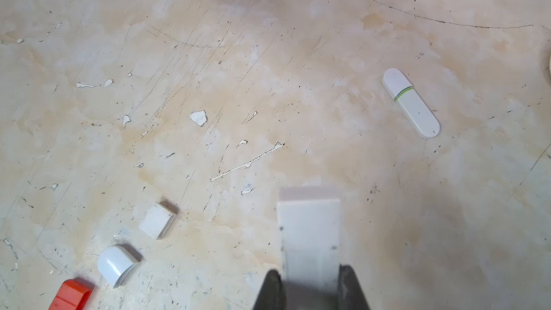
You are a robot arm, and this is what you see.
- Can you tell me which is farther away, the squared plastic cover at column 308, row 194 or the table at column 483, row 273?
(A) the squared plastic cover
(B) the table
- (B)
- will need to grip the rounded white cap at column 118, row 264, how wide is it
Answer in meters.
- 0.021 m.
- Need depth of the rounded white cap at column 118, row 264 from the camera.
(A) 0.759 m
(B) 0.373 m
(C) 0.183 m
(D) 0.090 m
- (C)
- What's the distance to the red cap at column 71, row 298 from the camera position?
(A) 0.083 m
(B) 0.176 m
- (B)
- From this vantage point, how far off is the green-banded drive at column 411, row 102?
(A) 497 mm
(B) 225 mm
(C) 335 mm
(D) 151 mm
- (B)
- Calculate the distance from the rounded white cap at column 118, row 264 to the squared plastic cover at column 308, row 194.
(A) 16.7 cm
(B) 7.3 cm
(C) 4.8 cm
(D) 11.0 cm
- (A)
